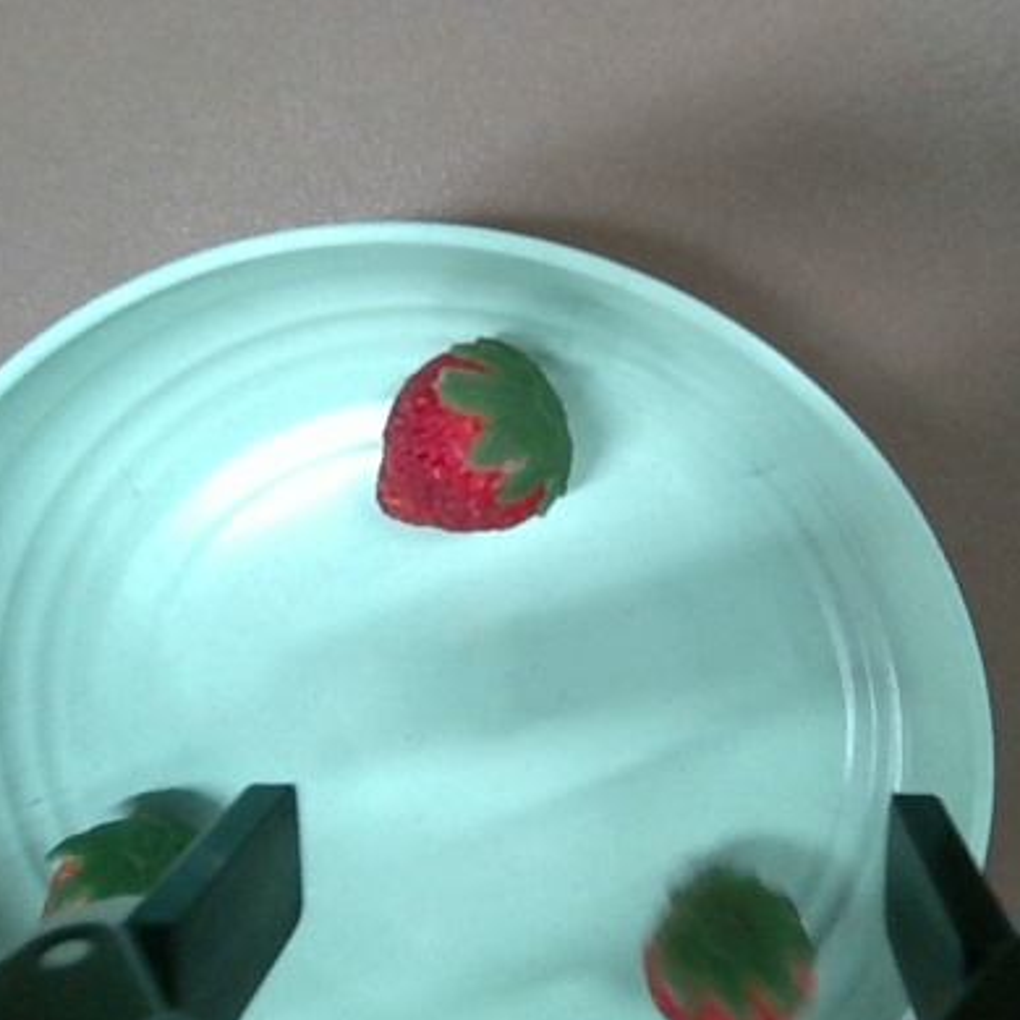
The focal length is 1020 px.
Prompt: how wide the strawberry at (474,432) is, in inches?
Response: about 1.1 inches

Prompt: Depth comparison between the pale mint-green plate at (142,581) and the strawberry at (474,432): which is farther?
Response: the pale mint-green plate

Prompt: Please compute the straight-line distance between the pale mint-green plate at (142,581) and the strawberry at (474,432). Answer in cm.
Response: about 8.1 centimeters

